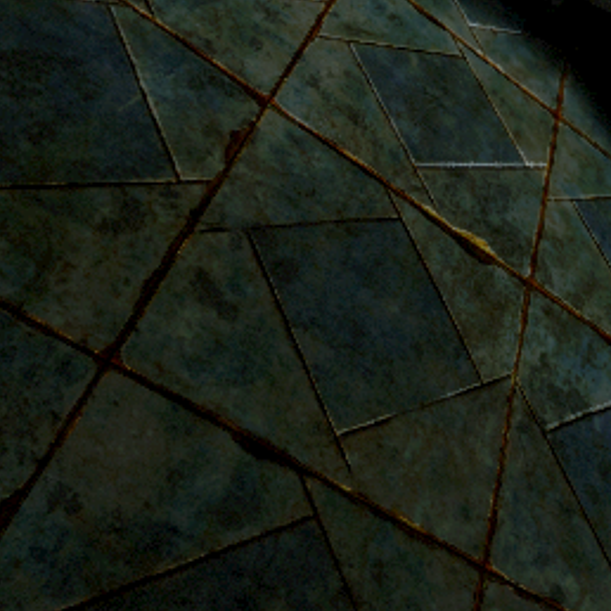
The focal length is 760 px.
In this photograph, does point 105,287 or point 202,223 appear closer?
point 105,287

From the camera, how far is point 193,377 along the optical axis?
158cm

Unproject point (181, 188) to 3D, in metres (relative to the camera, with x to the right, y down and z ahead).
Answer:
(-0.28, -0.27, 1.81)

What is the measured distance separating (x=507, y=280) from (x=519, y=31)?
4.46ft

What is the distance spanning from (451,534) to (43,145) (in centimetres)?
123

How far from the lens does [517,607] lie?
166 centimetres

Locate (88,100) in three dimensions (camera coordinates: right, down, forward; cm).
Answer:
(-49, -47, 181)

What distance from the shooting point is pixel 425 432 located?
5.87 feet

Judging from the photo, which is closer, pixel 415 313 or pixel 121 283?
pixel 121 283

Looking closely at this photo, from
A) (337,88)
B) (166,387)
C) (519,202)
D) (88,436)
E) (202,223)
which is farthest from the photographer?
(519,202)

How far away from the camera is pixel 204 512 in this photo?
4.74ft

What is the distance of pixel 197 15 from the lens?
84.4 inches

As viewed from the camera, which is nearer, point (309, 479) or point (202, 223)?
point (309, 479)

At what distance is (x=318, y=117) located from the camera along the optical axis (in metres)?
2.18

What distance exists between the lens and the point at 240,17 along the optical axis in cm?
223

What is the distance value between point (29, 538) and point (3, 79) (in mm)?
1000

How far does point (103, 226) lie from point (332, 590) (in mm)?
892

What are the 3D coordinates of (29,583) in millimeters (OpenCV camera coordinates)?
(-439, 451, 1253)

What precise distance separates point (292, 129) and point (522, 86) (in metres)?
1.19

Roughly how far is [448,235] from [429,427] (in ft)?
2.12

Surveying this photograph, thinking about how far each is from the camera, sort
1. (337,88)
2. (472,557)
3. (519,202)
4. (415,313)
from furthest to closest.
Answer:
(519,202) → (337,88) → (415,313) → (472,557)

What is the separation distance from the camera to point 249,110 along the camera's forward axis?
2055mm

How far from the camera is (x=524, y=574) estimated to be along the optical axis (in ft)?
5.64
